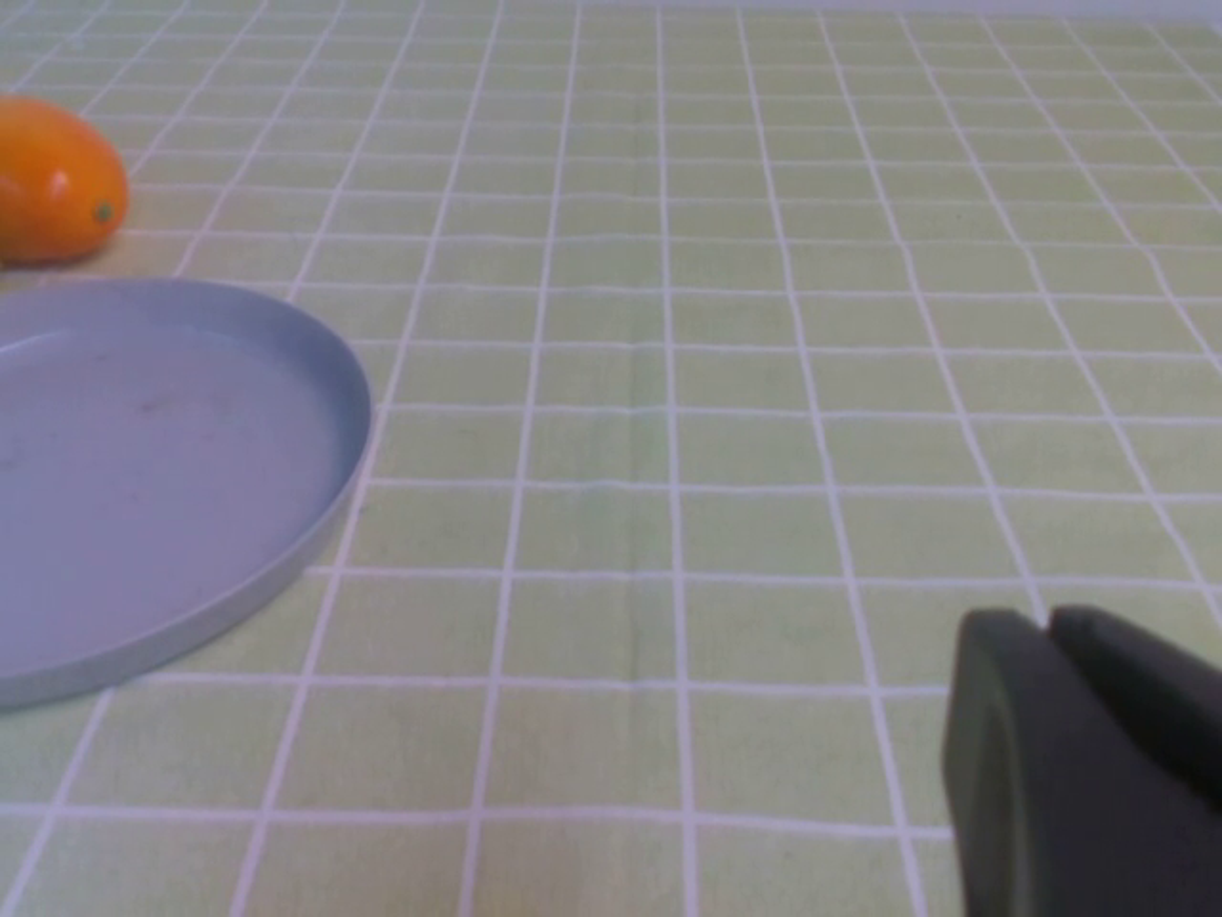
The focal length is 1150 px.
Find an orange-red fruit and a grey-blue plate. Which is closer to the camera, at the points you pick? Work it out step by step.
Orange-red fruit: pixel (62, 170), depth ≈ 48.0 cm
Grey-blue plate: pixel (188, 421), depth ≈ 41.8 cm
Depths: 41.8 < 48.0
Answer: grey-blue plate
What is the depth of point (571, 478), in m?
0.396
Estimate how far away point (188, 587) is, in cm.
35.0
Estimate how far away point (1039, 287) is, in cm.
50.6
